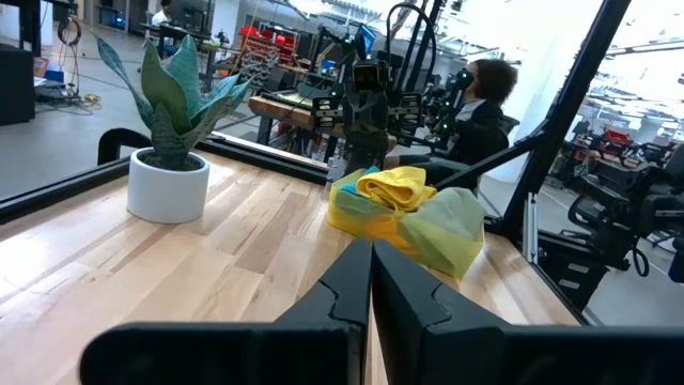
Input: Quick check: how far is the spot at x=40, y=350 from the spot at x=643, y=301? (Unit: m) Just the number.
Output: 4.160
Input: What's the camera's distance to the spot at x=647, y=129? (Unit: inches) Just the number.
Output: 162.2
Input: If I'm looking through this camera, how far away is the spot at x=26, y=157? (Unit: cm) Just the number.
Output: 248.3
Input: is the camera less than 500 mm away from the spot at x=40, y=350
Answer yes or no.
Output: yes
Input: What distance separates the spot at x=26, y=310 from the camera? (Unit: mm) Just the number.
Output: 282
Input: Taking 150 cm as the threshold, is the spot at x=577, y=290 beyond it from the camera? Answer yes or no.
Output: no
